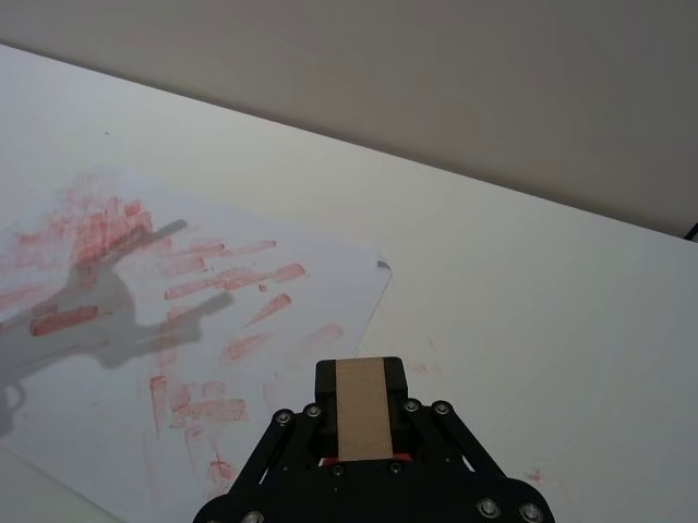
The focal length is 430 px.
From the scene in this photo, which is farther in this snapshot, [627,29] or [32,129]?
[32,129]

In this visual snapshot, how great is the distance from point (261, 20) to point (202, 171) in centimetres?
14.0

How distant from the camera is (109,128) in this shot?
0.424 metres

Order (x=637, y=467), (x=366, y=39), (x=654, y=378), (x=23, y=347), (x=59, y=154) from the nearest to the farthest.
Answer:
(x=637, y=467)
(x=654, y=378)
(x=23, y=347)
(x=366, y=39)
(x=59, y=154)

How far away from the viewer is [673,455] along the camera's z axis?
0.716ft

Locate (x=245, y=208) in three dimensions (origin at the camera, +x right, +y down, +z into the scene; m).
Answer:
(-0.083, -0.043, 0.348)

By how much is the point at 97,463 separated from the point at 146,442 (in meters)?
0.026

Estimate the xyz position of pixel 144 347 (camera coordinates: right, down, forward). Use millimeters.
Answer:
(-131, 55, 275)

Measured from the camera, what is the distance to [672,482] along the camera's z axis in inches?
8.35

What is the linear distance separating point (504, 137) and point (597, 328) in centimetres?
15.7

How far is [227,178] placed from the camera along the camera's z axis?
14.65 inches

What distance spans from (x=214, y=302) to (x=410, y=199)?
0.558 ft

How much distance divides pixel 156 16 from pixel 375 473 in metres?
0.470

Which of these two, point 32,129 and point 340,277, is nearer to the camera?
point 340,277

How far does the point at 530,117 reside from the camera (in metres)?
0.309

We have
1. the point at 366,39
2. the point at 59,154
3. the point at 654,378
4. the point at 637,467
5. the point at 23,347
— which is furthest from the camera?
the point at 59,154

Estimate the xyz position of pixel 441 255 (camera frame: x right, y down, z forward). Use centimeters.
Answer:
(6.6, -0.5, 30.5)

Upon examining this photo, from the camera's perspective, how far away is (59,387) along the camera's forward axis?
25.8 cm

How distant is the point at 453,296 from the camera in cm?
28.3

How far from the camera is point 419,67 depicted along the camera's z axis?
0.326 metres

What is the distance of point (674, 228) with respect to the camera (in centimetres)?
31.0

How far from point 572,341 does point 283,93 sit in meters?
0.326
